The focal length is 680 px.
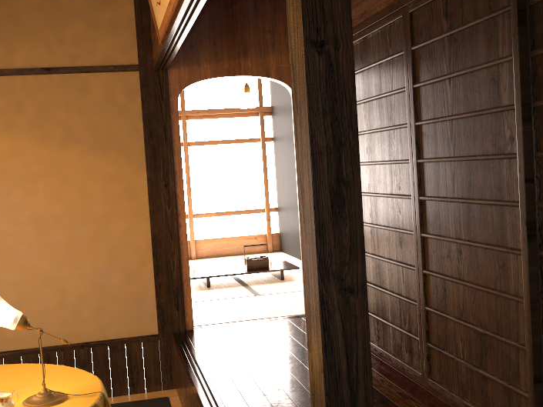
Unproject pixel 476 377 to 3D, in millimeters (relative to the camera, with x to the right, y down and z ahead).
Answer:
(938, 798, 3164)

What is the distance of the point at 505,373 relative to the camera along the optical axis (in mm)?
2924

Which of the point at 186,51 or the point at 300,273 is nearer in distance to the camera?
the point at 186,51

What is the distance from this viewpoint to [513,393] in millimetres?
2880

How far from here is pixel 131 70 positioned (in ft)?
16.6

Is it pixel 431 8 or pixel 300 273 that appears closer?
pixel 431 8

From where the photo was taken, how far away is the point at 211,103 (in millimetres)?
13806

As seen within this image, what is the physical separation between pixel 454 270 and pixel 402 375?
0.89 metres

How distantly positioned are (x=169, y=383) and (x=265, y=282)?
219 centimetres

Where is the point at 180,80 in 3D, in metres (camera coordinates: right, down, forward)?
(-0.69, -0.94, 5.17)

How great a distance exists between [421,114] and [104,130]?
8.33ft

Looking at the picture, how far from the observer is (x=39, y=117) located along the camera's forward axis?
4.93 metres

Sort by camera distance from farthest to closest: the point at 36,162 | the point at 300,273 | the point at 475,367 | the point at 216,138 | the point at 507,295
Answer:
the point at 216,138 → the point at 300,273 → the point at 36,162 → the point at 475,367 → the point at 507,295

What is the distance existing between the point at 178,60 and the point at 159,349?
87.1 inches

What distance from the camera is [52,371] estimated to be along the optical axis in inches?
136

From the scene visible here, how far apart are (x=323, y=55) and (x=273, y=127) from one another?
828 centimetres

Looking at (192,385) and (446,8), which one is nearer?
(446,8)

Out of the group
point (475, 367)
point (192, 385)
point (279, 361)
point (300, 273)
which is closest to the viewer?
point (475, 367)

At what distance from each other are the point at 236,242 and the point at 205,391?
19.2 ft

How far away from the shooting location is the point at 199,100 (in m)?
13.7

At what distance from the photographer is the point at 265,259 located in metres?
7.50

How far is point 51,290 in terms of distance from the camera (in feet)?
16.4

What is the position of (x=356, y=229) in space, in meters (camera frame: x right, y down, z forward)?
(0.17, 0.05, 1.40)
